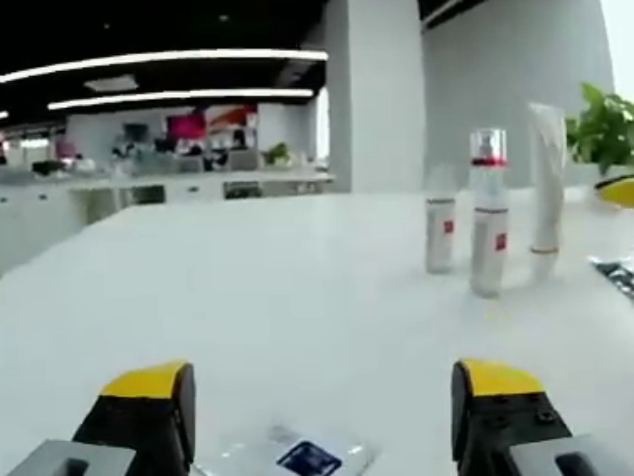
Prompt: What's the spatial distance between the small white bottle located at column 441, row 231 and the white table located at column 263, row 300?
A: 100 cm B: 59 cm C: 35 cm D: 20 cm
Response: D

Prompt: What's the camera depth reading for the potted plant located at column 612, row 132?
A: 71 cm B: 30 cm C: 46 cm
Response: A

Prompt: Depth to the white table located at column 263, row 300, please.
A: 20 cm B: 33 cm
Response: B

